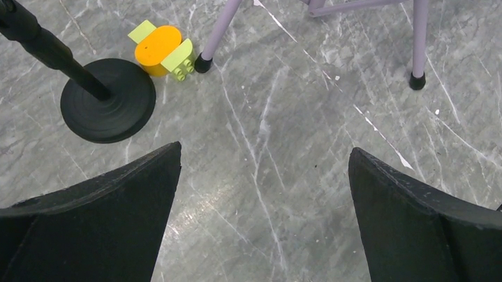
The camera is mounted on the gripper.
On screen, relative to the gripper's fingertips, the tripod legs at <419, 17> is higher.
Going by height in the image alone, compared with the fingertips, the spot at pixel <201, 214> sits lower.
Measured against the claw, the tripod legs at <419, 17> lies right.
